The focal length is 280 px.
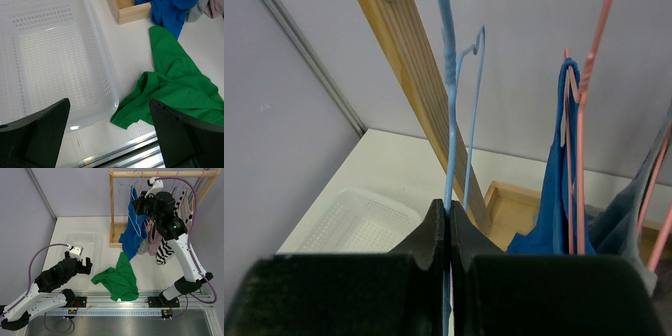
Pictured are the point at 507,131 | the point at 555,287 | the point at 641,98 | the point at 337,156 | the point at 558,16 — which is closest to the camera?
the point at 555,287

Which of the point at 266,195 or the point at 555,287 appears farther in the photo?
the point at 266,195

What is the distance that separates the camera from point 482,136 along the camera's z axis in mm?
759

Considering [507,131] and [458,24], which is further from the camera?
[507,131]

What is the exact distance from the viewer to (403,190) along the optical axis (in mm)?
788

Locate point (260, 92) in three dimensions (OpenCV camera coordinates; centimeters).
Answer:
(-47.4, -19.6, 67.4)

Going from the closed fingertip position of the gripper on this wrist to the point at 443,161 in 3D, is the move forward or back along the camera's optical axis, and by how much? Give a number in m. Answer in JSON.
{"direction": "forward", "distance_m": 0.211}

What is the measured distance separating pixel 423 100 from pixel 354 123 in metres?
0.75

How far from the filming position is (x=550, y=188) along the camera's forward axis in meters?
0.40

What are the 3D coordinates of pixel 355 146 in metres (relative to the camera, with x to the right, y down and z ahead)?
(-0.331, -0.084, 0.947)

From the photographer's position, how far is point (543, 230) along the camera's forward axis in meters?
0.50

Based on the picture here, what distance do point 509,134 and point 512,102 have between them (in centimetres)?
11.4

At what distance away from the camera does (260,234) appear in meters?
0.76

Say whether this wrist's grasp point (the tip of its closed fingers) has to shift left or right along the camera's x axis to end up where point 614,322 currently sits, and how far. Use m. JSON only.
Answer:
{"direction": "right", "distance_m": 0.019}

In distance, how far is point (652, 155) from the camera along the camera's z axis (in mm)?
279

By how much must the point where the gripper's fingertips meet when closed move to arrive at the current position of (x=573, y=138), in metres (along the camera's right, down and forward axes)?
(0.129, -0.054, 0.136)

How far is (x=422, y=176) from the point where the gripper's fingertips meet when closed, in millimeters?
659

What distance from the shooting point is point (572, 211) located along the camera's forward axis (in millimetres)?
253

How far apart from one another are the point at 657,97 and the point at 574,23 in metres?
0.20

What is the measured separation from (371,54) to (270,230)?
1.879 ft

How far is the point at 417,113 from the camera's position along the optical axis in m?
0.29

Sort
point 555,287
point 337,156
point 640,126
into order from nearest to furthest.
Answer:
point 555,287, point 640,126, point 337,156

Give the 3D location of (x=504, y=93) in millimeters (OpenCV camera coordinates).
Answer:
(116, -168, 594)

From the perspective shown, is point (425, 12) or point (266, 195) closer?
point (425, 12)

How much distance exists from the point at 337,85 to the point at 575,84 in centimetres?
76.6

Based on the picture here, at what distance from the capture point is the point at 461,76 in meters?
0.60

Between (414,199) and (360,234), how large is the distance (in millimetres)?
168
